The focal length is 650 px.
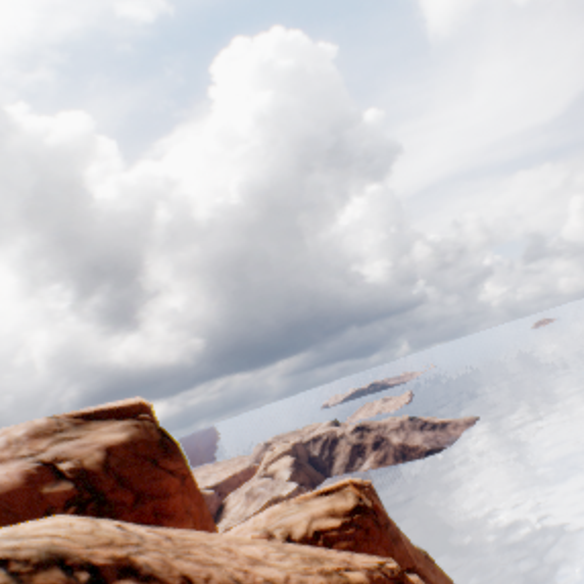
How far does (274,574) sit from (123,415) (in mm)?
10865

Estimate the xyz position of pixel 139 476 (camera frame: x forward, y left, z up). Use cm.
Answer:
(2102, 434, -567)

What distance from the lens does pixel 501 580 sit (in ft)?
207

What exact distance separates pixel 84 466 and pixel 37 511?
2.58 metres

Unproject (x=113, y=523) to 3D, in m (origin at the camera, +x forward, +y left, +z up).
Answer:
(16.29, 3.95, -5.46)

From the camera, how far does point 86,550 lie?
1310cm

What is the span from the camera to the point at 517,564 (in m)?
65.3

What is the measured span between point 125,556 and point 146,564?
417 mm

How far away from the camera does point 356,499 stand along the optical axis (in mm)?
38773

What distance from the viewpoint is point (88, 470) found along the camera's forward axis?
65.8 ft

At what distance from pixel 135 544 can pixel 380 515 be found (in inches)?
1046

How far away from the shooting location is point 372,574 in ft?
54.1

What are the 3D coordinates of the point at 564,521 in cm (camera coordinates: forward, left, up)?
(7112, -3179, -2678)

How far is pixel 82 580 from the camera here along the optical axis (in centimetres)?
1219

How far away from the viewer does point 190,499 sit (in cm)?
2169

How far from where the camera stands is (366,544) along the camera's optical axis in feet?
115
